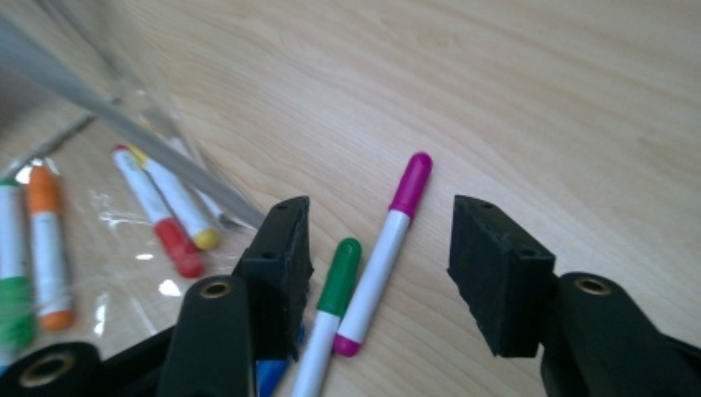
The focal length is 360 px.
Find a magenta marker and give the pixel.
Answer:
[389, 243]

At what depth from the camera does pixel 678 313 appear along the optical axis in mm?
195

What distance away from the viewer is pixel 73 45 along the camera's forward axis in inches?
14.29

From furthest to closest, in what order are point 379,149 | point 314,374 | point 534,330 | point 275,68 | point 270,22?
point 270,22
point 275,68
point 379,149
point 314,374
point 534,330

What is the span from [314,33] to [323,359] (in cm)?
26.8

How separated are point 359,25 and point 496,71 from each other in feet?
0.413

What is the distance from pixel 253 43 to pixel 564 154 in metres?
0.273

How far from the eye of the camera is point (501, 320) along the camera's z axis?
75 millimetres

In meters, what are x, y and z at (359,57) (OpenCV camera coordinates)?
(0.008, -0.120, 0.304)

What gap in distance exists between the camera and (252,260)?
72 mm

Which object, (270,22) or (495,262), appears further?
(270,22)

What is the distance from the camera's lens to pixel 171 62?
333 mm

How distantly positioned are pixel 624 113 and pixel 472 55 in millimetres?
115

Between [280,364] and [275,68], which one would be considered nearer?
[280,364]

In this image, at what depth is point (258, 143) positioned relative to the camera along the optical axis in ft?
0.921

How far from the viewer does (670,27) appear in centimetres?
27.3

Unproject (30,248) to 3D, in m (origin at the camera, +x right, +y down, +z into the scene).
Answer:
(-0.230, 0.036, 0.257)

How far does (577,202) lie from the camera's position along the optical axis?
22.7 centimetres

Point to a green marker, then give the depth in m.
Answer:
(331, 301), 0.207 m
